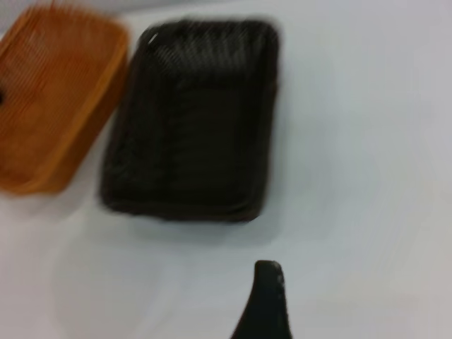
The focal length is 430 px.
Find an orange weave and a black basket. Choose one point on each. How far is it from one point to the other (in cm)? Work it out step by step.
Orange weave: pixel (63, 54), depth ≈ 75.5 cm
Black basket: pixel (187, 155), depth ≈ 60.9 cm
Gap in the image plane ≈ 29.0 cm
Depth gap = 75.5 − 60.9 = 14.6 cm
Total distance = √(gap in the image plane² + depth gap²) = √(29.0² + 14.6²) = 32.5 cm
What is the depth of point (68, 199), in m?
0.614
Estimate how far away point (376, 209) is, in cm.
51.8
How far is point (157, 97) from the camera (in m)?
0.630
